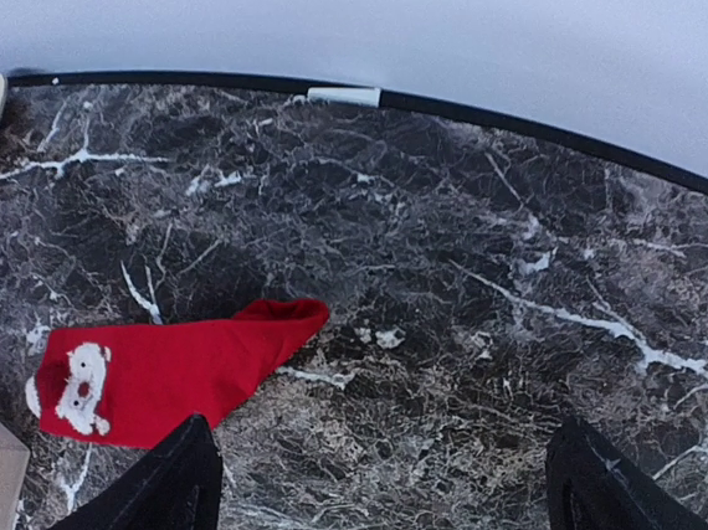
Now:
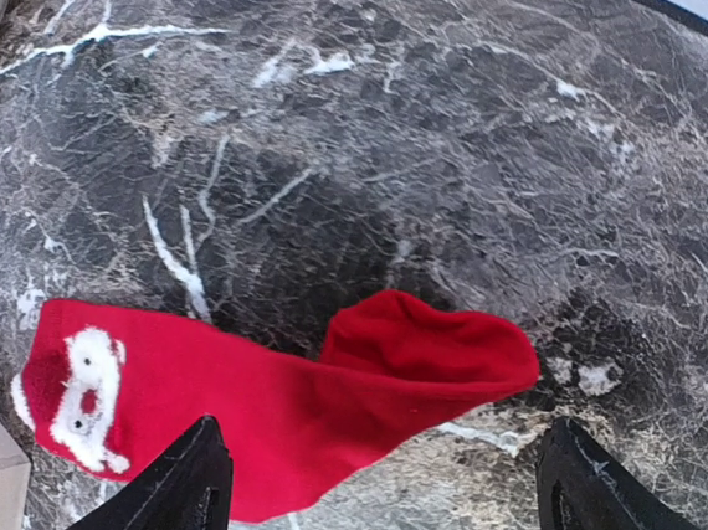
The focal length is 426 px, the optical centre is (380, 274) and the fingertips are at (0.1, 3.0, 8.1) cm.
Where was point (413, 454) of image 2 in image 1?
[282, 393]
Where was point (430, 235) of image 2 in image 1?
[283, 269]
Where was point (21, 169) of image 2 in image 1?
[28, 247]
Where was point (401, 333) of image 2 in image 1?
[264, 317]
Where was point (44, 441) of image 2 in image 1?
[47, 422]
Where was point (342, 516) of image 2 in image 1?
[244, 441]
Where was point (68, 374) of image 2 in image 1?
[69, 374]
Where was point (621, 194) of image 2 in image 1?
[396, 232]
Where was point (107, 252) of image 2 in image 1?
[97, 297]
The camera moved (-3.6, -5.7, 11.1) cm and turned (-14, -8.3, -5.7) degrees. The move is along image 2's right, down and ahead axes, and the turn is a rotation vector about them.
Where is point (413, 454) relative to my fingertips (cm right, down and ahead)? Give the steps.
Same point in image 1: (282, 393)
Lens distortion: small
Corrected for the turn = (282, 393) rotated by (14, 8.3, 5.7) degrees = (342, 278)
Parallax in y = 278 - 454 = -176 px
Pixels from centre = 278 - 274 = 4 px
Depth = (focal length * move down - pixels from centre * move ahead) / parallax = (426 * (-5.7) - 4 * 11.1) / (-176) = (-2428.2 - 44.4) / (-176) = -2472.6 / (-176) = 14.0 cm
Right of the camera: about 1.1 cm
Down from the camera: about 6.3 cm
From the fingertips = (right, down, depth) - fingertips = (1.1, 6.3, 14.0) - (0.1, 3.0, 8.1) = (1.0, 3.3, 5.9) cm
If I closed now, would that point be between the fingertips? no
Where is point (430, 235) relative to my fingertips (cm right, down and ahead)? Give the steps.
Same point in image 1: (283, 269)
Lens distortion: small
Corrected for the turn = (283, 269) rotated by (14, 8.3, 5.7) degrees = (350, 157)
Parallax in x = 350 - 430 = -80 px
Pixels from centre = 350 - 380 = -30 px
Depth = (focal length * move right - pixels from centre * move ahead) / parallax = (426 * (-3.6) - (-30) * 11.1) / (-80) = (-1533.6 - (-333)) / (-80) = -1200.6 / (-80) = 15.0 cm
Right of the camera = (x - centre x) * depth / focal length = (430 - 380) * 15.0 / 426 = 1.8 cm
Down from the camera = (y - centre y) * depth / focal length = (235 - 274) * 15.0 / 426 = -1.4 cm
From the fingertips = (right, down, depth) - fingertips = (1.8, -1.4, 15.0) - (0.1, 3.0, 8.1) = (1.7, -4.4, 6.9) cm
If I closed now, would that point be between the fingertips? no
